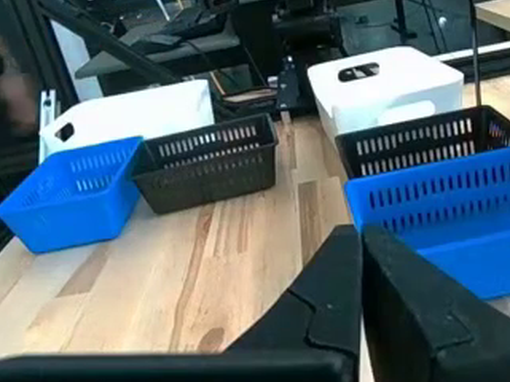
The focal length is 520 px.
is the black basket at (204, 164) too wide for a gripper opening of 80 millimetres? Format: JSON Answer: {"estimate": true}
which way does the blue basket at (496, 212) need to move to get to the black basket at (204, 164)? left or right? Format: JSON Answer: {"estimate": "left"}
